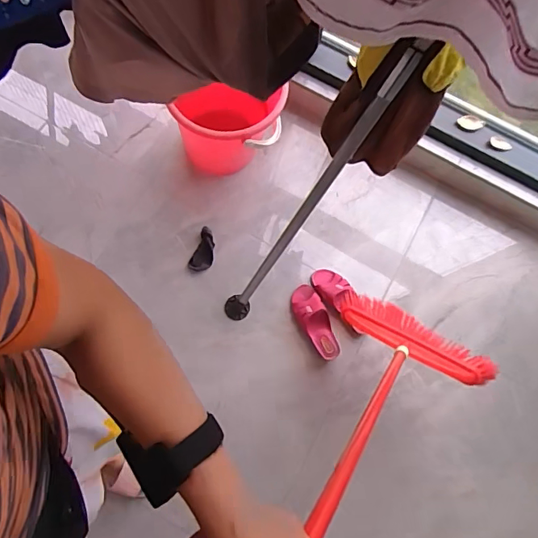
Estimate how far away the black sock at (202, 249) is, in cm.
139.3
